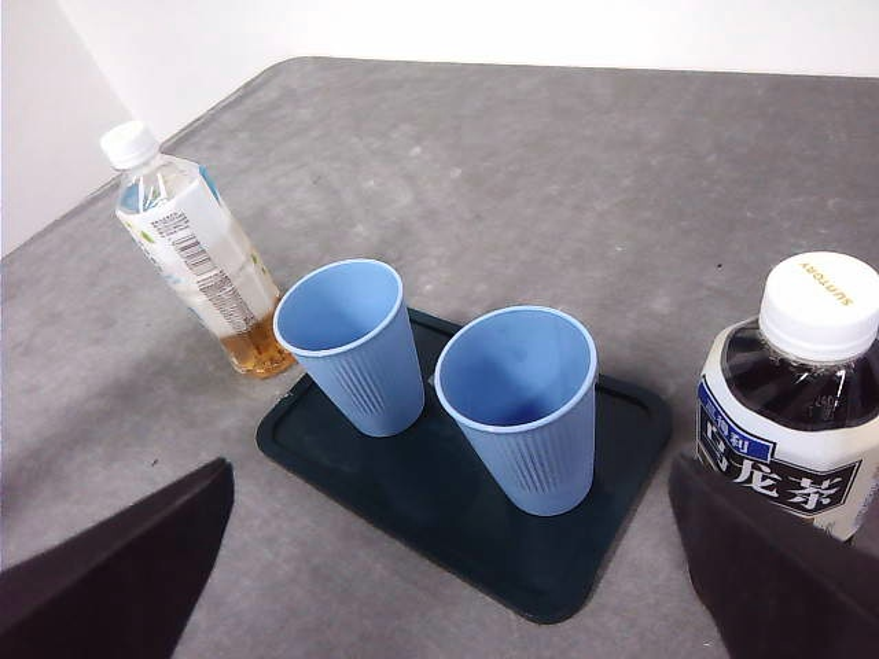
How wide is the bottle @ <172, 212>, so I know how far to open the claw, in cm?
About 6.2 centimetres.

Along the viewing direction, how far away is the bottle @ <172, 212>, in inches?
About 15.4 inches.

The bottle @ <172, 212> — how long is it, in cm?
About 20.8 centimetres.

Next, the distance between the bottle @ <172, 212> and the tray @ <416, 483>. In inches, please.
About 9.1 inches.

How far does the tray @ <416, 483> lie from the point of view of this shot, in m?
About 0.403 metres.

